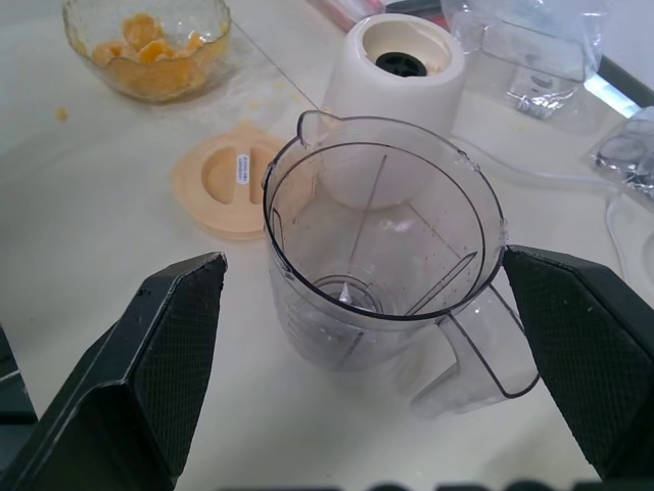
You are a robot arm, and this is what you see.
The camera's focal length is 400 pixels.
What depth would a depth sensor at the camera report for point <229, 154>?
16.1 inches
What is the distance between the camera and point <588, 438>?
2.7 inches
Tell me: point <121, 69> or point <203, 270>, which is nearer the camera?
point <203, 270>
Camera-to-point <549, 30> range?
22.6 inches
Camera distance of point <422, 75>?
14.3 inches
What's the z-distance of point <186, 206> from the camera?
14.7 inches
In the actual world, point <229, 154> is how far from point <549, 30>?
19.8 inches
